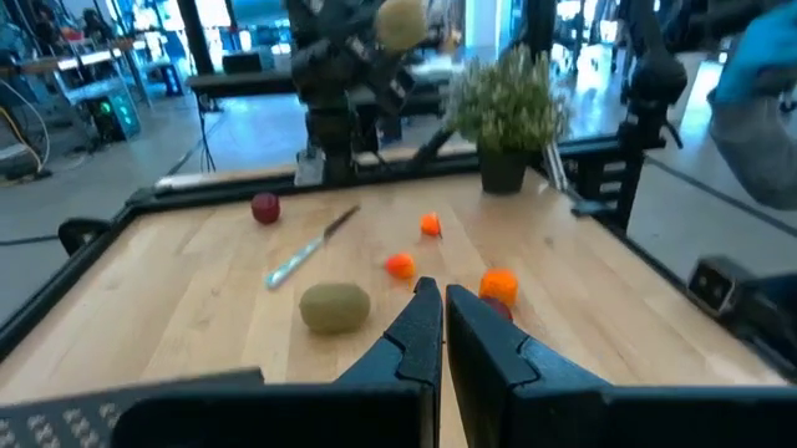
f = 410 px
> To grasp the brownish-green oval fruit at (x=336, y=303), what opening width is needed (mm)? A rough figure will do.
48 mm
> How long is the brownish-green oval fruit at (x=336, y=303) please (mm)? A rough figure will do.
68 mm
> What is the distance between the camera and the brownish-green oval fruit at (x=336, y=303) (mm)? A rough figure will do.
397 mm
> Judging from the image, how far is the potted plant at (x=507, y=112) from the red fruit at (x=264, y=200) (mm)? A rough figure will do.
382 mm
